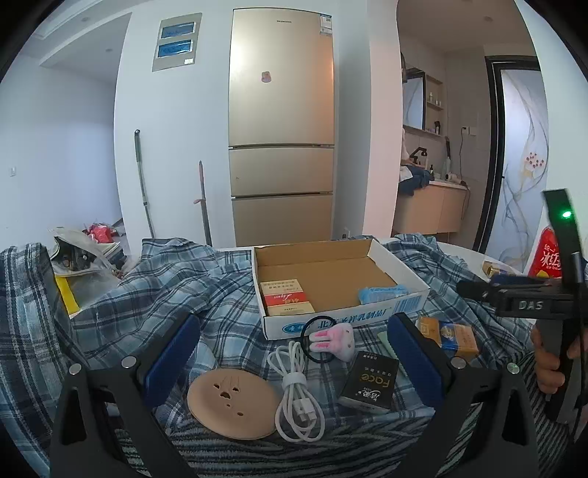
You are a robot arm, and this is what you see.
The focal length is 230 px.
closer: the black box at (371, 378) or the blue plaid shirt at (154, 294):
the black box
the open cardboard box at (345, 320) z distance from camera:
25.9 cm
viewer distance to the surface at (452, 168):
168.3 cm
